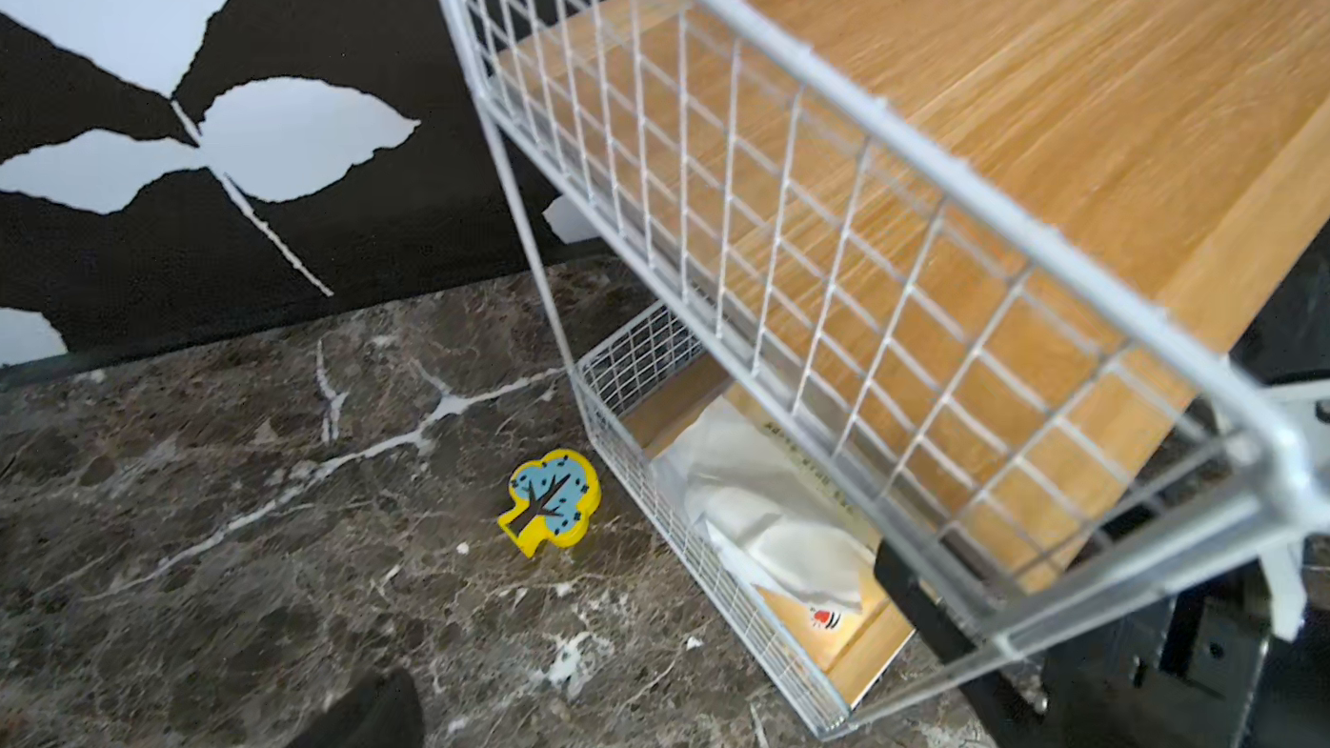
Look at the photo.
1. I'm curious how wide the small tree-shaped token is. Answer in centimetres.
5.6 cm
2. i need the depth for the small tree-shaped token
Answer in centimetres.
35.7 cm
